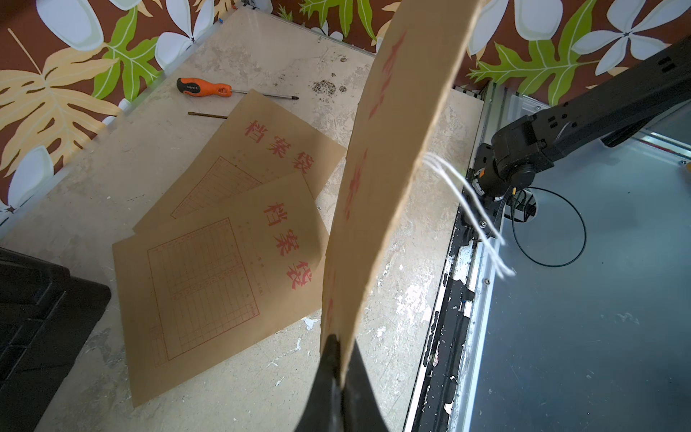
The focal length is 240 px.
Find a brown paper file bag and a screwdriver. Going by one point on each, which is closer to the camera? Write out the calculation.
Brown paper file bag: at (221, 275), depth ≈ 39.6 cm
Screwdriver: at (198, 87), depth ≈ 51.9 cm
Depths: 39.6 < 51.9
Closer: brown paper file bag
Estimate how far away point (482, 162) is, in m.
0.521
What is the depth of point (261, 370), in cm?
35.8
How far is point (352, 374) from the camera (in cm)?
7.3
